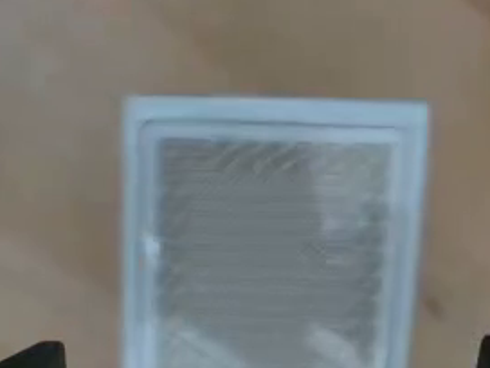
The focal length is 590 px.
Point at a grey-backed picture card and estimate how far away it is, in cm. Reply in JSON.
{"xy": [276, 293], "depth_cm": 15.1}
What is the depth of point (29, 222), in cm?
14.8
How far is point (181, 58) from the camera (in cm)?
14.0
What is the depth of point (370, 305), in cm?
15.2
